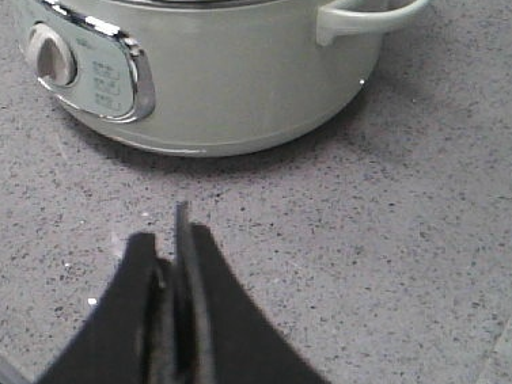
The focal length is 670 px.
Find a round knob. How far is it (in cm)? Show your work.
Position in the image: (49, 53)
Edge pixels: (30, 37), (72, 79)
Span in the image = sqrt((72 - 30)^2 + (79 - 37)^2) = 59 px
Physical span: about 3.5 cm
Depth = focal length * physical span / span in the image = 670 * 3.5 / 59 = 39.7 cm
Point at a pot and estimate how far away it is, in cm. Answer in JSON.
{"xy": [188, 69], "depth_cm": 35.8}
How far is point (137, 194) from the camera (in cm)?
42.0
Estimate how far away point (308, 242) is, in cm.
38.9
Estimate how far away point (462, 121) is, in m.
0.45
